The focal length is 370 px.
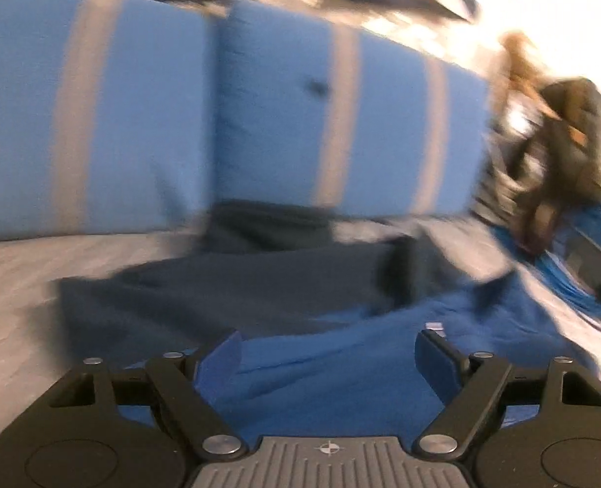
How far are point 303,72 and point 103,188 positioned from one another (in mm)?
323

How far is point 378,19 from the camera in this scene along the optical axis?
61.2 centimetres

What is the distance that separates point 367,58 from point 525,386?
1.888 ft

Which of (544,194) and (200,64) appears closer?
(200,64)

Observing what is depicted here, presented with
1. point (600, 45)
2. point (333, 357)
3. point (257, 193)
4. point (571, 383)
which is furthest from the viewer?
point (600, 45)

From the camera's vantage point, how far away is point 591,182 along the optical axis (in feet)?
2.091

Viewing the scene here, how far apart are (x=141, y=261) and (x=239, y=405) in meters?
0.251

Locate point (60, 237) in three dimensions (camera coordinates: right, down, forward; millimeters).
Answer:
(-323, -11, 412)

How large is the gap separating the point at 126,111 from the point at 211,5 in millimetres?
251

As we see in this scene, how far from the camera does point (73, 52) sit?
332 millimetres

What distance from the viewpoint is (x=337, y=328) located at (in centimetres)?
34.3

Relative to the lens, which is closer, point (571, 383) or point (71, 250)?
point (571, 383)

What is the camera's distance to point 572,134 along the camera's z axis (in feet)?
2.390

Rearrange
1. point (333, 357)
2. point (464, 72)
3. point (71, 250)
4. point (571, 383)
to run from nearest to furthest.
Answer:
point (571, 383)
point (333, 357)
point (71, 250)
point (464, 72)

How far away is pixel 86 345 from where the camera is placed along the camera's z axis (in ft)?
0.836

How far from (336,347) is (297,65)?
0.398 m

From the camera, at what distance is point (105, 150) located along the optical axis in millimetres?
392

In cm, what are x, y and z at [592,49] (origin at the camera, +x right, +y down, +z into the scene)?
(124.1, -87.0, 102.6)

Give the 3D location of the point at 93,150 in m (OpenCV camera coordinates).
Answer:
(-0.254, -0.114, 0.383)

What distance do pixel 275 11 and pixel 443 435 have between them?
0.578 m

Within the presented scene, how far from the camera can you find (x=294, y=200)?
0.561 metres

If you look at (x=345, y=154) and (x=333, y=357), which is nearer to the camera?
(x=333, y=357)

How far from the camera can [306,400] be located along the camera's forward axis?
0.864 ft
